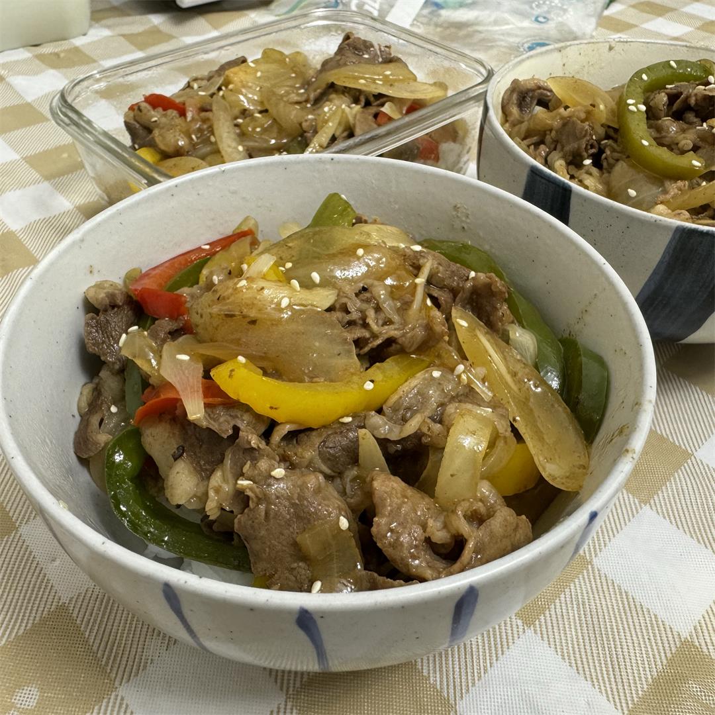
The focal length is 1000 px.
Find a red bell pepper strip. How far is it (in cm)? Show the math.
Location: (187, 260)
Edges: (132, 287), (252, 230)
Span in the image = sqrt((252 - 132)^2 + (287 - 230)^2) = 133 px
Real span ≈ 3.7 cm
Depth = focal length * real span / span in the image = 1000 * 3.7 / 133 = 27.8 cm
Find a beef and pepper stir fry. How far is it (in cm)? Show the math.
Location: (332, 404)
Edges: (81, 390), (600, 419)
Span in the image = sqrt((600 - 81)^2 + (419 - 390)^2) = 520 px
Real span ≈ 12.3 cm
Depth = focal length * real span / span in the image = 1000 * 12.3 / 520 = 23.7 cm
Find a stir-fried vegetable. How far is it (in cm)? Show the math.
Location: (316, 393)
Edges: (224, 391), (428, 363)
Span in the image = sqrt((428 - 224)^2 + (391 - 363)^2) = 206 px
Real span ≈ 4.7 cm
Depth = focal length * real span / span in the image = 1000 * 4.7 / 206 = 22.8 cm
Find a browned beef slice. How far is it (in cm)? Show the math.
Location: (441, 529)
Edges: (373, 520), (530, 539)
Span in the image = sqrt((530 - 373)^2 + (539 - 520)^2) = 158 px
Real span ≈ 3.4 cm
Depth = focal length * real span / span in the image = 1000 * 3.4 / 158 = 21.5 cm
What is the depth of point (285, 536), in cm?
21.6
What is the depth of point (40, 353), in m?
0.242
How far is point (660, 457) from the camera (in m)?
0.295
